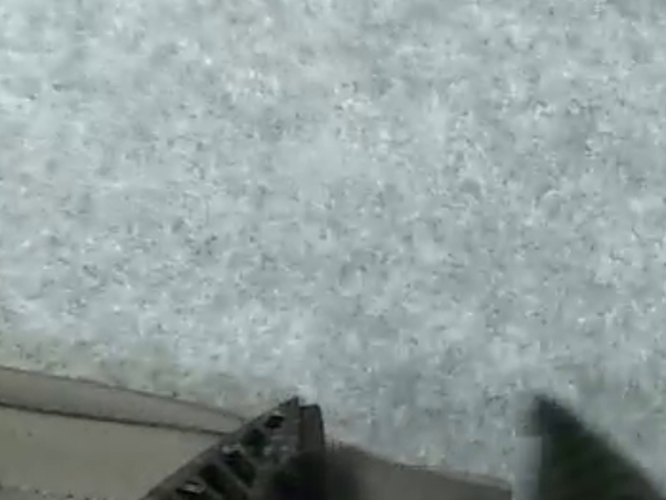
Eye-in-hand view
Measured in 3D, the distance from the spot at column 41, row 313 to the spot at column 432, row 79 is 7.9 centimetres.
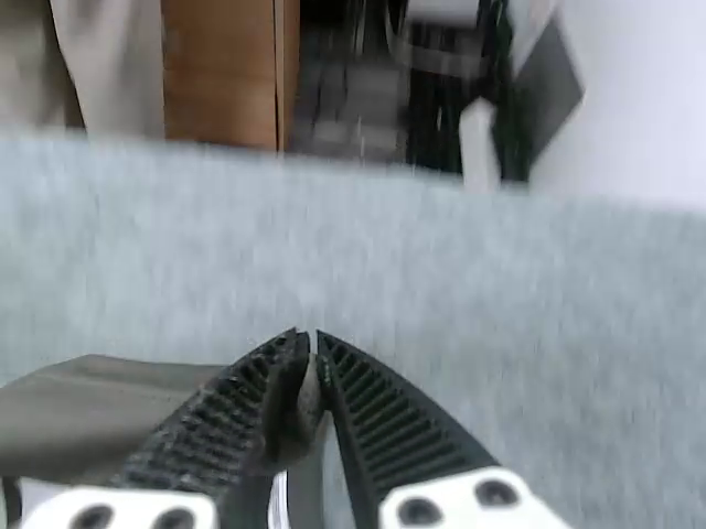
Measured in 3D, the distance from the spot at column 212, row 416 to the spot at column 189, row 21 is 94.8 centimetres.
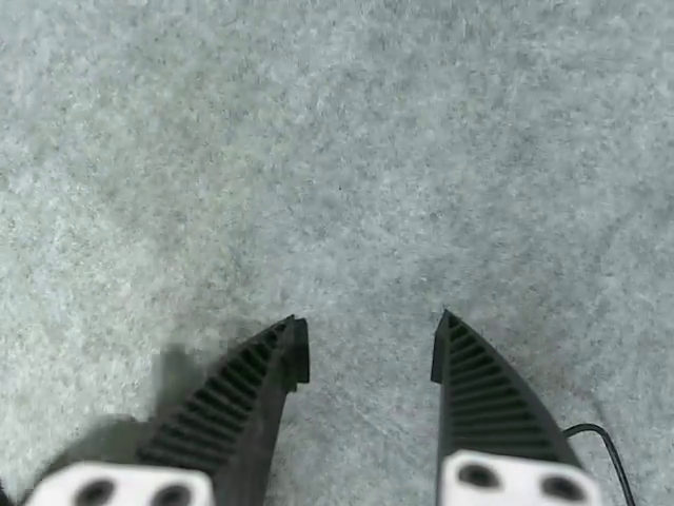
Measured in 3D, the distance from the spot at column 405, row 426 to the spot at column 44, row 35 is 31.2 centimetres.
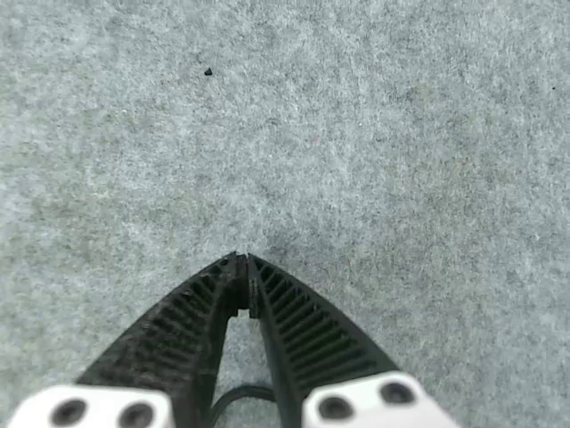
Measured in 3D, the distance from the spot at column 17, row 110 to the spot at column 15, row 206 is 3.7 centimetres.
